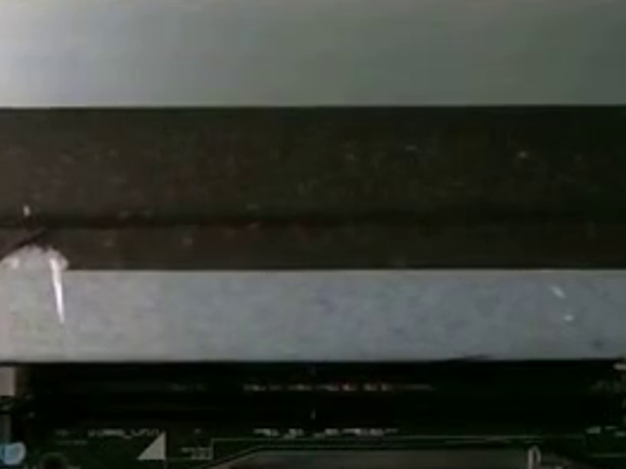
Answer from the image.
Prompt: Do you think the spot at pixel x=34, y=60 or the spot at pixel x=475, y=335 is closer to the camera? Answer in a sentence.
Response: It's the spot at pixel x=475, y=335.

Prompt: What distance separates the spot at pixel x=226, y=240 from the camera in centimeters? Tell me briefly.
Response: Maybe 6.8 cm.

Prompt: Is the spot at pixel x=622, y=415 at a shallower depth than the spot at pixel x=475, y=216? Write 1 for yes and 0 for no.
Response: 0

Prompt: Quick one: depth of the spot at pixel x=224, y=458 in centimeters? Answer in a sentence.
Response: It's about 21.7 cm away.

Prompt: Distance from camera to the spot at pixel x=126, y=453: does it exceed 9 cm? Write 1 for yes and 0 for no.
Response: 1

